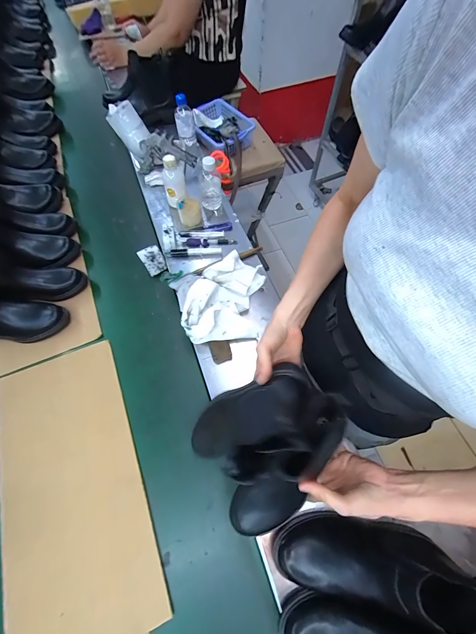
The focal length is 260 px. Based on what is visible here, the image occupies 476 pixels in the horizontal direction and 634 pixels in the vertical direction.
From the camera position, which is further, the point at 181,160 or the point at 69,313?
the point at 181,160

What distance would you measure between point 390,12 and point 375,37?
4.43 inches

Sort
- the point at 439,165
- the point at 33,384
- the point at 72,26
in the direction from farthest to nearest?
the point at 72,26, the point at 33,384, the point at 439,165

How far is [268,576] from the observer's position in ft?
1.357

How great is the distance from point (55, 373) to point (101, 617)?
44.0 centimetres

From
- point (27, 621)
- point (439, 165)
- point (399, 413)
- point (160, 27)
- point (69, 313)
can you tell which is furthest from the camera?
point (160, 27)

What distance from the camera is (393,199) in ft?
0.712

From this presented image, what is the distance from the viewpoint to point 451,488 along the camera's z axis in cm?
30.1

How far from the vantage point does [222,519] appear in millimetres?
465

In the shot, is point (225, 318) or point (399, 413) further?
point (225, 318)

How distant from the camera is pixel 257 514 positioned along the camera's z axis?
0.373m

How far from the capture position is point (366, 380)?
0.355 meters

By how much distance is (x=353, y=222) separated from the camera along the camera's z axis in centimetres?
25.5

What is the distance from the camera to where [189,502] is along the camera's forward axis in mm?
477

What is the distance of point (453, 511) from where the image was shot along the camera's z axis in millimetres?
288

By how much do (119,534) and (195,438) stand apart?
0.227 m

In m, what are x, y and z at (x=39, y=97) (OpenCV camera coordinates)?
(-0.787, -0.870, 1.063)

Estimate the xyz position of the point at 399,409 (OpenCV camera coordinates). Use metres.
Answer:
(0.221, 0.127, 0.353)

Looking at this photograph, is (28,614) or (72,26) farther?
(72,26)

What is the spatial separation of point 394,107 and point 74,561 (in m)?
0.750

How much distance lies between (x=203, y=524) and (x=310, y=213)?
6.341ft

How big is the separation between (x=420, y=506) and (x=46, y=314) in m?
0.793

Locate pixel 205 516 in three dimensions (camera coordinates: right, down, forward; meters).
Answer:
(-0.060, 0.367, 0.468)
